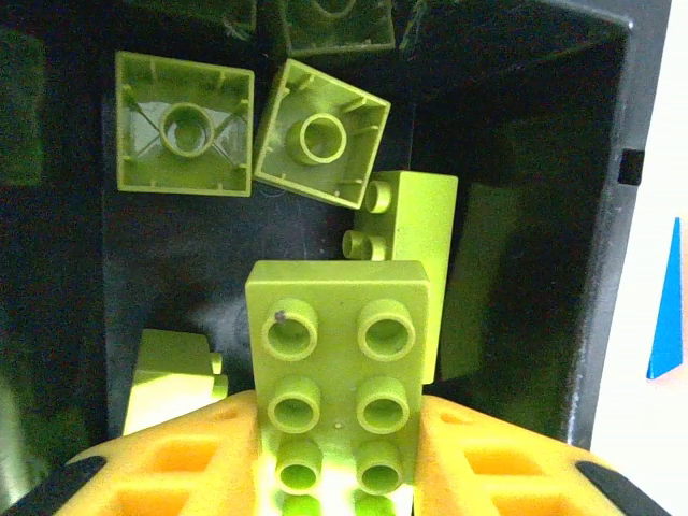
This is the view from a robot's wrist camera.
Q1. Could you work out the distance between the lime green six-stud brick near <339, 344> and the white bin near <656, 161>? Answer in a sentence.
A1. As the crow flies, the lime green six-stud brick near <339, 344> to the white bin near <656, 161> is 7.5cm.

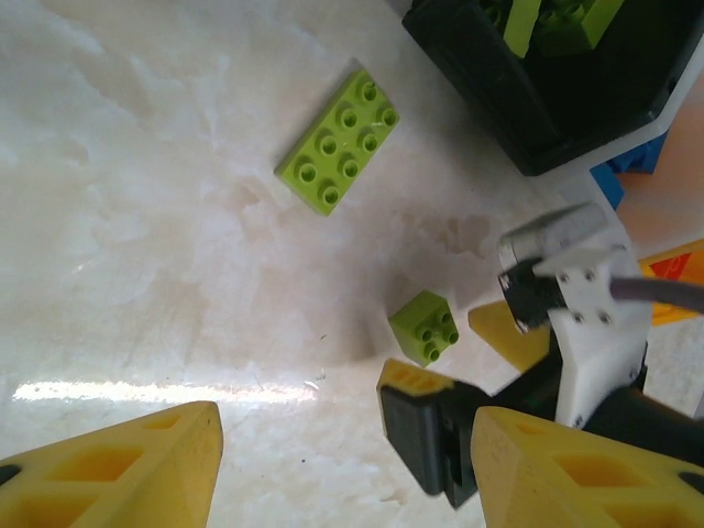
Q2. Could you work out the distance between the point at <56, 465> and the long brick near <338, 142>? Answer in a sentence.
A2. As the crow flies, the point at <56, 465> to the long brick near <338, 142> is 16.7cm.

